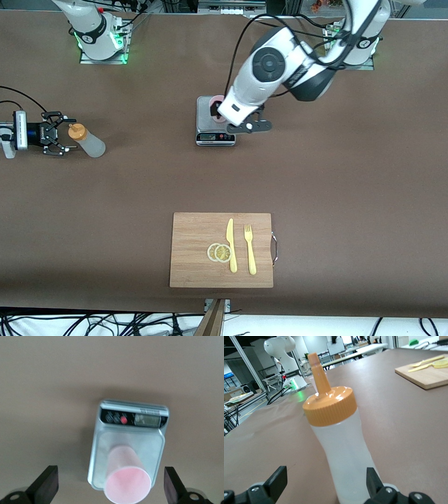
How much do the fingers need to go left or right to get in line with the pink cup @ [126, 479]? (Unit: centimetres)

right: 1.6

Vertical misalignment, gripper frame, to the pink cup @ [126, 479]: how much and which way? (Unit: centimetres)

down: 7.2

Along the line the hand is pointing, how far ahead of the fingertips does the pink cup @ [126, 479] lie? (Unit: centimetres)

11.8

